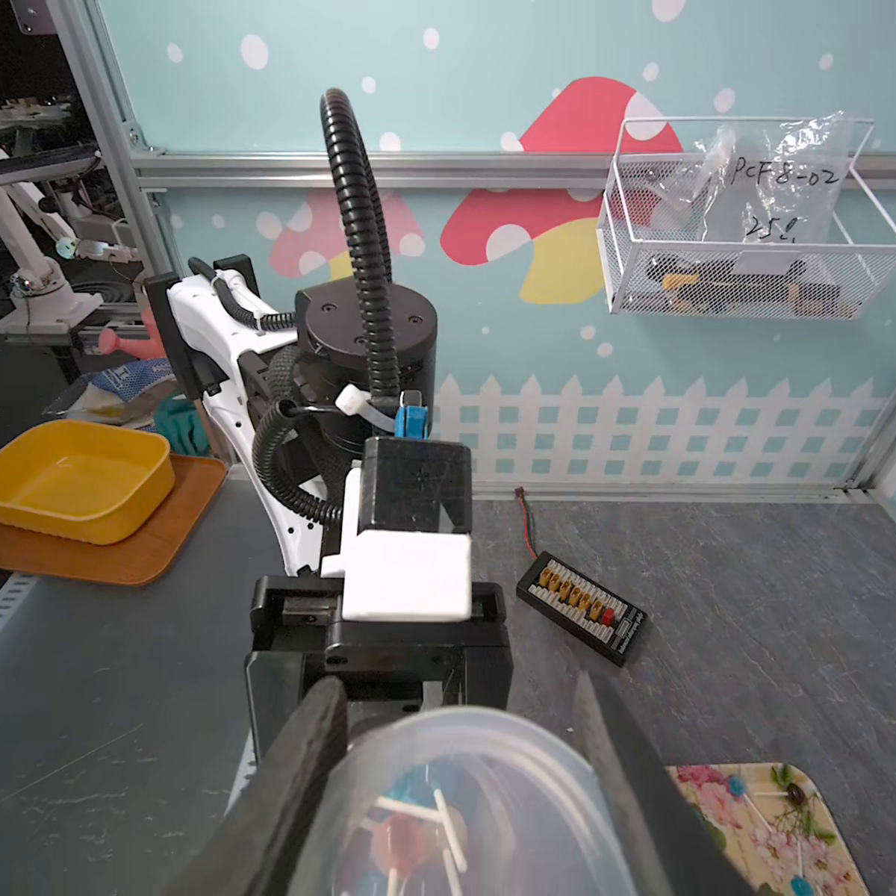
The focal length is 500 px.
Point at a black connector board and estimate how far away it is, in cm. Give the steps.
Location: (565, 595)
Opposite edges: (566, 630), (597, 583)
Size in pixels = √((597 - 566)² + (630 - 583)²) = 56 px
Physical size ≈ 6.9 cm
Depth = focal length · physical size / size in pixels = 500 · 6.9 / 56 = 61.6 cm
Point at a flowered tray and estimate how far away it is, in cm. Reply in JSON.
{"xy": [759, 804], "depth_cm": 46.4}
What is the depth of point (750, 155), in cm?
51.5
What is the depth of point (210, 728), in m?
0.52
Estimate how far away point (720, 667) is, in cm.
56.5
